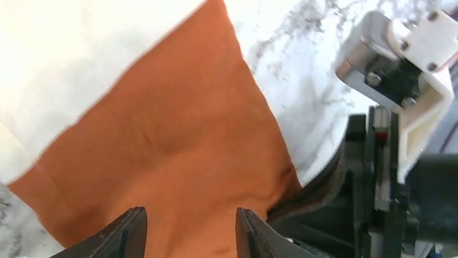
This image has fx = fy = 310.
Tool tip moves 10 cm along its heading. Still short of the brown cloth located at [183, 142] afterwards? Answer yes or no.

no

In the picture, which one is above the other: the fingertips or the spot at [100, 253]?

the fingertips

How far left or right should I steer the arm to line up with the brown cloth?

left: 0.6 cm

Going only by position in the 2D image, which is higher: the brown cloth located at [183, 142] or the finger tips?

the brown cloth located at [183, 142]

